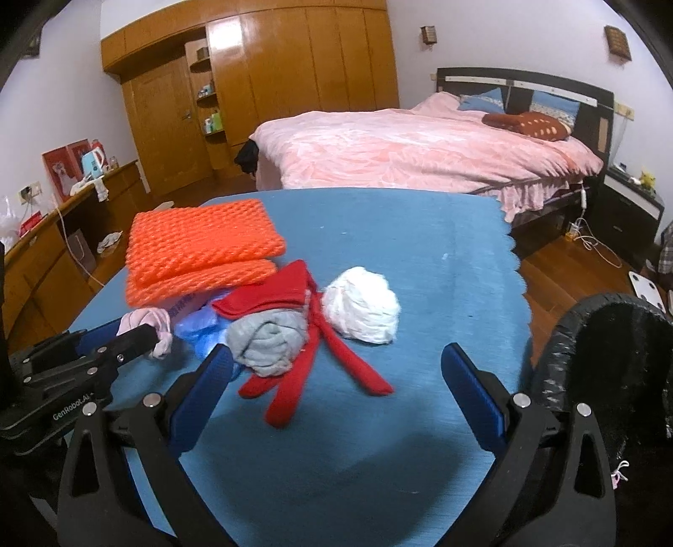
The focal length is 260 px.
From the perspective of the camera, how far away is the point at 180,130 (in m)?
2.514

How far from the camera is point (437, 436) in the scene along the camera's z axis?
0.123 m

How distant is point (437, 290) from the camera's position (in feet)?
0.726

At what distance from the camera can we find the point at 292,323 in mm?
160

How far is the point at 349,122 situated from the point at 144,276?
1297 mm

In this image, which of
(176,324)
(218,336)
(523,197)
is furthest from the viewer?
(523,197)

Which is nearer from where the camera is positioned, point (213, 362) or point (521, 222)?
point (213, 362)

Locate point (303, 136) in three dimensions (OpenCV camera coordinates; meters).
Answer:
(-0.100, -0.414, 0.679)

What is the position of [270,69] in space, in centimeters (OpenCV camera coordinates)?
(-75.1, -231.8, 212.5)

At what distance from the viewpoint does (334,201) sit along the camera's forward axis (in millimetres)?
400

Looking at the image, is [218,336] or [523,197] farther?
[523,197]

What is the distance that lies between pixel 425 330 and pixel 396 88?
145.52 inches

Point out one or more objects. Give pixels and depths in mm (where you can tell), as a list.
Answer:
- wooden wardrobe (260, 84): 2209 mm
- white wad (364, 307): 177 mm
- pink bed (420, 152): 610 mm
- black-lined trash bin (610, 362)

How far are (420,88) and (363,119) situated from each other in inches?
78.24

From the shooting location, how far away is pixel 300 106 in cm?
253.5

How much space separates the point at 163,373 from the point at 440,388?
0.224 meters

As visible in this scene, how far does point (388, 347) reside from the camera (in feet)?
0.600

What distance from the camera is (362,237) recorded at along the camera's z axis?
30.6 centimetres
